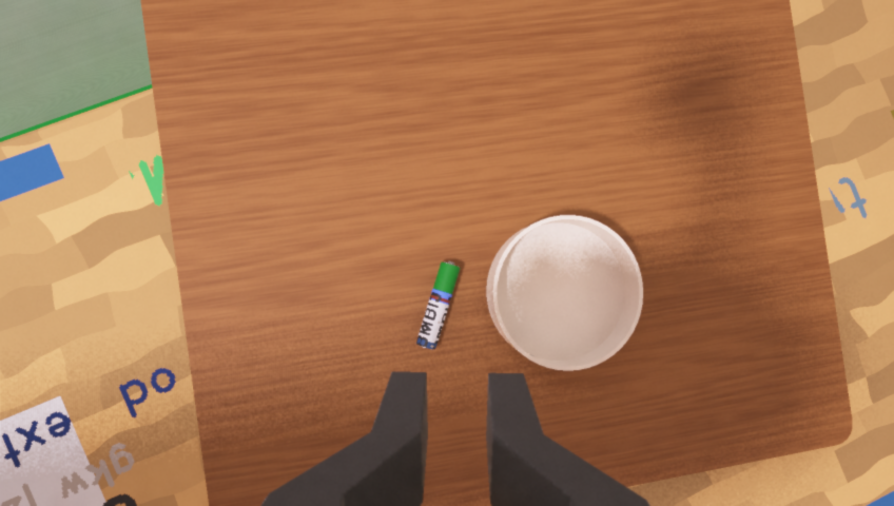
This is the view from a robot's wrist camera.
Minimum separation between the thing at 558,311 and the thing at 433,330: 16 millimeters
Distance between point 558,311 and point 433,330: 67 millimeters
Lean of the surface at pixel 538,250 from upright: 90°
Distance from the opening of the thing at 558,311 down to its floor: 16 millimeters
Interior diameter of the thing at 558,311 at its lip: 73 millimeters
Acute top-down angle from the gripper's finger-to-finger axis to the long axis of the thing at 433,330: 73°
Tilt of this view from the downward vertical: 7°
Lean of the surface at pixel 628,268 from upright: 2°
